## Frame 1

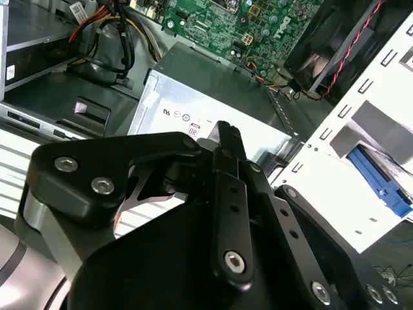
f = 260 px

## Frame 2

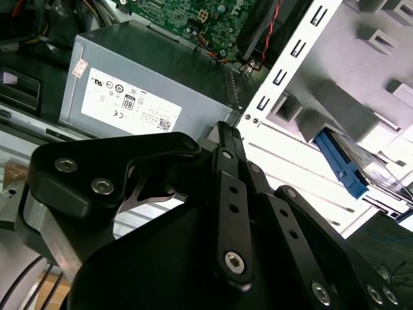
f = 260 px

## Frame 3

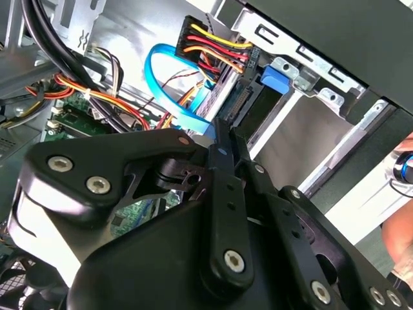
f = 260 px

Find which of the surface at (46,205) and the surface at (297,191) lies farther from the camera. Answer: The surface at (297,191)
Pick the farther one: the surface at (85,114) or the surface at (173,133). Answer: The surface at (85,114)
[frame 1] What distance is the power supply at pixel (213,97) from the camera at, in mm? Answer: 209 millimetres
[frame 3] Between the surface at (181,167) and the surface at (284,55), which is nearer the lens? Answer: The surface at (181,167)
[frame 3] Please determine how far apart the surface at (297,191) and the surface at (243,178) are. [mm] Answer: 27 millimetres
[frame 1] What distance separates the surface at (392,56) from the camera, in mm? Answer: 172 millimetres
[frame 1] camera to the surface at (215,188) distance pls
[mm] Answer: 90 millimetres
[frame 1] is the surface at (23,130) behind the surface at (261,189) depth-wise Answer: Yes
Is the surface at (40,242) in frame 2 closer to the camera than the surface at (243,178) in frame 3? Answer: Yes
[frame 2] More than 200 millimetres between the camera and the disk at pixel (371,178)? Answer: Yes
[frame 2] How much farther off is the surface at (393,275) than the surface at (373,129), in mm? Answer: 1633 millimetres
